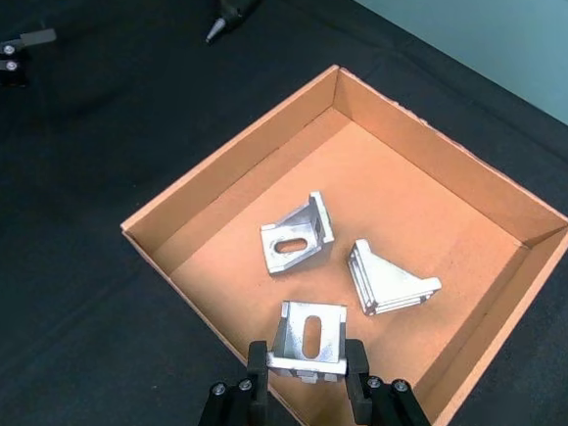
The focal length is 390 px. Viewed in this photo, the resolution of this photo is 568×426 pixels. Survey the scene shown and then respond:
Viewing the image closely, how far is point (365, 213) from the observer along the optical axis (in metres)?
0.28

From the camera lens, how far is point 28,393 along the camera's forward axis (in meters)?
0.22

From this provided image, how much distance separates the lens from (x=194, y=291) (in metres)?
0.25

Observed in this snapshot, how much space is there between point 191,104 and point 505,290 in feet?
0.90

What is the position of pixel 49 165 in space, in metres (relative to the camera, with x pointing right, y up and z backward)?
(-0.180, 0.036, -0.291)

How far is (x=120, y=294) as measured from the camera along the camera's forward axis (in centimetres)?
24.7

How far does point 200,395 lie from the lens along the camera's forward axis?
8.67 inches

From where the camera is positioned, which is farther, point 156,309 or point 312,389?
point 156,309

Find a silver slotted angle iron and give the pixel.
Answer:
[307, 341]

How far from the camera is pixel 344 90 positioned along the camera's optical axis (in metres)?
0.31

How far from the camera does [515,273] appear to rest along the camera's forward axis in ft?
0.85

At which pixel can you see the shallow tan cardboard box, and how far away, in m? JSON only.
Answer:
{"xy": [211, 176], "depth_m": 0.260}

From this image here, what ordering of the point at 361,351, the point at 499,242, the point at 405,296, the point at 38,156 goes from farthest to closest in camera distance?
the point at 38,156
the point at 499,242
the point at 405,296
the point at 361,351

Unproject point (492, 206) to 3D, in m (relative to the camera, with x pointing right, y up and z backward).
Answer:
(0.148, 0.005, -0.275)

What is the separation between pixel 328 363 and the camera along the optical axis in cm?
15.1

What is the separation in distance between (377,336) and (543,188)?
182mm

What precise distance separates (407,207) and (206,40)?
242mm

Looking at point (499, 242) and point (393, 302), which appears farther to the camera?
point (499, 242)

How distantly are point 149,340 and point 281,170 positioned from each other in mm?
150
